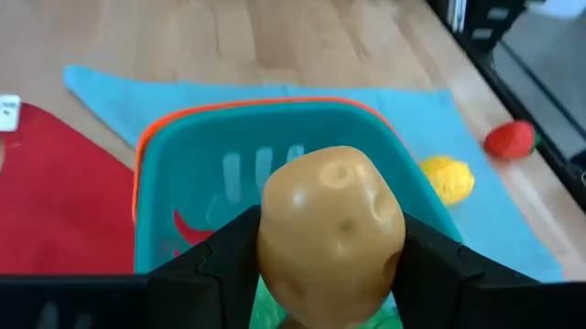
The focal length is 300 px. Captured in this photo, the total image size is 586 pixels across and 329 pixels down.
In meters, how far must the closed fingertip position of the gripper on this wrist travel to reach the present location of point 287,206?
0.037

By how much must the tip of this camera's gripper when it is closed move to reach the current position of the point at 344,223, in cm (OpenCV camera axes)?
(0.2, -0.6, -3.7)

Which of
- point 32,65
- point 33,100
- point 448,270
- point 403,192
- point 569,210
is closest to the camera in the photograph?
point 448,270

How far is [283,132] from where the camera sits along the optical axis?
0.226 metres

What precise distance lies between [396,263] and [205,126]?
0.147 meters

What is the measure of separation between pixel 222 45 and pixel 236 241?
34.7cm

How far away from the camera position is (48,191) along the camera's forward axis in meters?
0.224

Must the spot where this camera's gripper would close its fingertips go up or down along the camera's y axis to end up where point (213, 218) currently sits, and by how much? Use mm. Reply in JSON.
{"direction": "down", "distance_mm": 22}

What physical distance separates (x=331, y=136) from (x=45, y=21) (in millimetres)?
354

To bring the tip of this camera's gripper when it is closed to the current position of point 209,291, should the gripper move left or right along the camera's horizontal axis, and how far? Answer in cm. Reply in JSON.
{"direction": "left", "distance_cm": 2.5}

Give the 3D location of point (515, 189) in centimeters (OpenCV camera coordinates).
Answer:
(24.4, 2.4, 32.6)

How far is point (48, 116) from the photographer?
0.256 m

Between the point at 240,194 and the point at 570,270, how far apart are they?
0.319 m

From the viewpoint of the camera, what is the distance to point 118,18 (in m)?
0.356

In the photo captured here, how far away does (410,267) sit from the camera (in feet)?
0.255

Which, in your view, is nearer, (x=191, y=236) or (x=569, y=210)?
(x=191, y=236)

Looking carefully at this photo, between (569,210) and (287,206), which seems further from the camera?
(569,210)

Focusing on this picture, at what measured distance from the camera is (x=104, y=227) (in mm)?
220

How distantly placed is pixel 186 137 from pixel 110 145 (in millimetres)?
123

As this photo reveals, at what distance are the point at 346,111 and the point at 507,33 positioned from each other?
0.646 metres

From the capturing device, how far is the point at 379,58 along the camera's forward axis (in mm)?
413

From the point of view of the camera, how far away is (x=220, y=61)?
34.9cm

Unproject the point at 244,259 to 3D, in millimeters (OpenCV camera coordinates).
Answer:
(-13, 22, 72)

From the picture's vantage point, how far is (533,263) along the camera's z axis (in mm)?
274

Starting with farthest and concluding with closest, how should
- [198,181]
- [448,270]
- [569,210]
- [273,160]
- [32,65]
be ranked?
1. [569,210]
2. [32,65]
3. [273,160]
4. [198,181]
5. [448,270]

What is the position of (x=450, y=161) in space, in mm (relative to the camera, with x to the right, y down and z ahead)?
(142, -6, 272)

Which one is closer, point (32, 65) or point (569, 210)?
point (32, 65)
